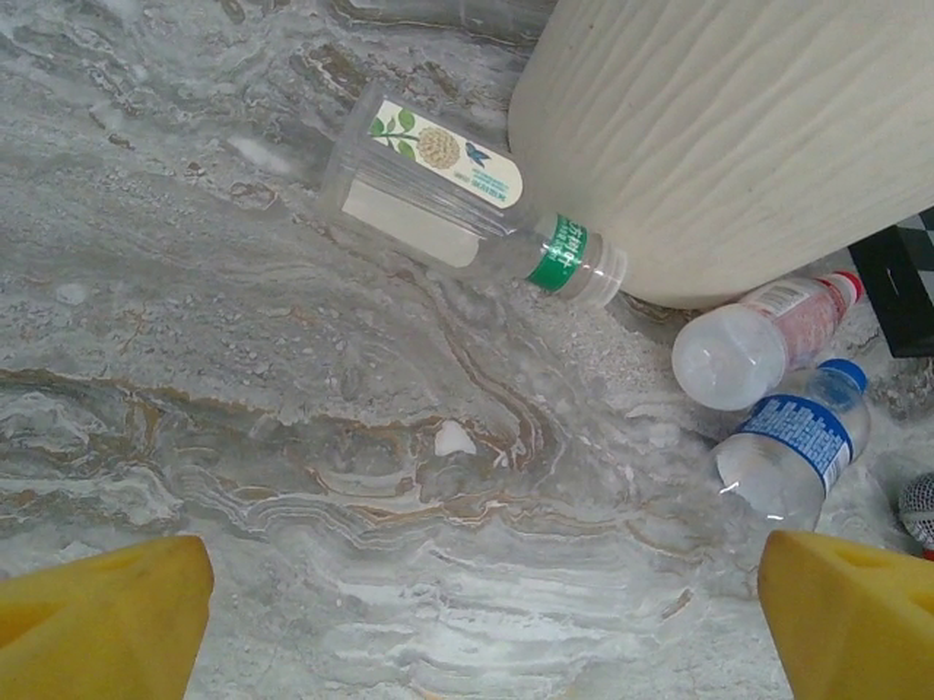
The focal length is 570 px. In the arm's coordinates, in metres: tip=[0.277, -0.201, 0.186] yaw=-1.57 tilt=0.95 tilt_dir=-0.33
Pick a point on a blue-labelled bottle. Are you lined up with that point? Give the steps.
Blue-labelled bottle: pixel (796, 439)
Spot straight below the gripper: (312, 595)
Gap right in the image ≈ 0.229 m
Gap up in the image ≈ 0.077 m
Image right, in the arm's axes = (cos(yaw), sin(yaw)) = (cos(-1.57), sin(-1.57)) = (0.001, -1.000)
Image up, in the arm's axes = (-sin(yaw), cos(yaw)) = (1.000, 0.001)
Move = gap right × image right + gap up × image up = 0.229 × (0.001, -1.000) + 0.077 × (1.000, 0.001) = (0.077, -0.229) m
Target = tip + move = (0.277, -0.201) + (0.077, -0.229) = (0.354, -0.430) m
Length of the move = √(0.077² + (-0.229)²) = 0.242 m
Lined up (within 0.02 m)? 0.242 ≥ 0.02, so no
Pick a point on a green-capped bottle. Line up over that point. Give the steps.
Green-capped bottle: pixel (454, 191)
Spot straight below the gripper: (312, 595)
Gap right in the image ≈ 0.034 m
Gap up in the image ≈ 0.172 m
Image right, in the arm's axes = (cos(yaw), sin(yaw)) = (cos(-1.57), sin(-1.57)) = (0.001, -1.000)
Image up, in the arm's axes = (-sin(yaw), cos(yaw)) = (1.000, 0.001)
Move = gap right × image right + gap up × image up = 0.034 × (0.001, -1.000) + 0.172 × (1.000, 0.001) = (0.172, -0.034) m
Target = tip + move = (0.277, -0.201) + (0.172, -0.034) = (0.449, -0.235) m
Length of the move = √(0.172² + (-0.034)²) = 0.175 m
Lined up to begin with (within 0.02 m)? 0.175 ≥ 0.02, so no
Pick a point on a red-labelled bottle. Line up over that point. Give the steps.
Red-labelled bottle: pixel (766, 333)
Spot straight below the gripper: (312, 595)
Gap right in the image ≈ 0.215 m
Gap up in the image ≈ 0.133 m
Image right, in the arm's axes = (cos(yaw), sin(yaw)) = (cos(-1.57), sin(-1.57)) = (0.001, -1.000)
Image up, in the arm's axes = (-sin(yaw), cos(yaw)) = (1.000, 0.001)
Move = gap right × image right + gap up × image up = 0.215 × (0.001, -1.000) + 0.133 × (1.000, 0.001) = (0.133, -0.215) m
Target = tip + move = (0.277, -0.201) + (0.133, -0.215) = (0.410, -0.416) m
Length of the move = √(0.133² + (-0.215)²) = 0.253 m
Lined up to begin with (within 0.02 m)? 0.253 ≥ 0.02, so no
